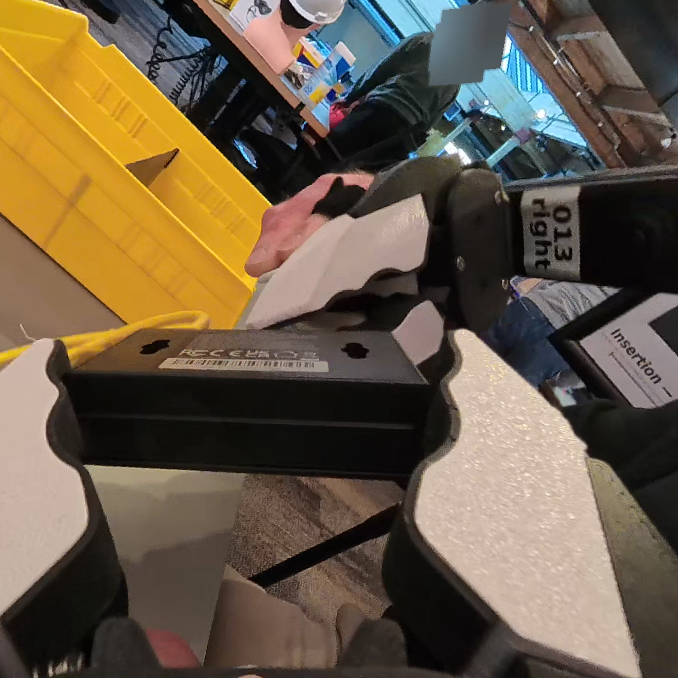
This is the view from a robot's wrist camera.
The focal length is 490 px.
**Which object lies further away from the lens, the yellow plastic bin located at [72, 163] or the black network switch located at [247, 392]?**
That would be the yellow plastic bin.

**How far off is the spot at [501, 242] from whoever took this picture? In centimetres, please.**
I'd say 25.3 cm.

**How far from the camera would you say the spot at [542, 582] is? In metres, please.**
Roughly 0.069 m from the viewpoint.

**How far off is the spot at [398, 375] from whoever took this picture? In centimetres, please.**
About 11.7 cm from the camera.

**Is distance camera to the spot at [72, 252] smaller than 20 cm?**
no

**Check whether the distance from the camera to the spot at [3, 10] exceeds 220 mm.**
yes

